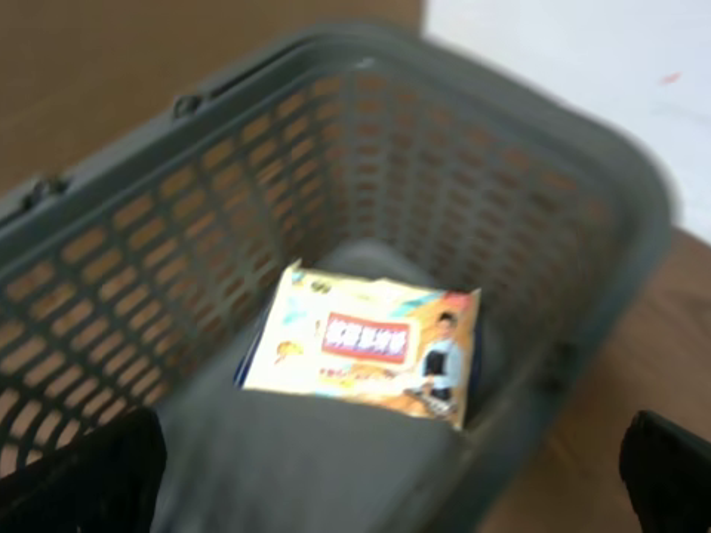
Question: I want the one farther from the camera, the spot at pixel <304, 339> or the spot at pixel <2, 470>.
Answer: The spot at pixel <304, 339>, by depth.

Question: distance from camera to the spot at pixel <688, 486>? I need it in centimetres.
Answer: The depth is 7.1 cm.

Question: Find the depth of the spot at pixel <25, 436>. I need it in centimetres.
Answer: It's roughly 35.2 cm from the lens.

Question: Let me check the distance from the spot at pixel <304, 339> to the spot at pixel <288, 237>. I need it in centimetres.
Answer: Close to 10.0 cm.

Question: Estimate depth: the spot at pixel <381, 461>. I need it in centimetres.
Answer: The spot at pixel <381, 461> sits about 42.6 cm away.

Question: What's the camera depth reading for the spot at pixel <468, 348>? I need it in centimetres.
Answer: About 44.6 cm from the camera.

Question: How far is the spot at pixel <288, 237> from me, looking through this camera? I need it in centimetres.
Answer: It's about 47.5 cm away.

Question: how far apart the spot at pixel <468, 348> and the spot at pixel <381, 461>
I need it in centimetres.
Answer: About 12.9 cm apart.

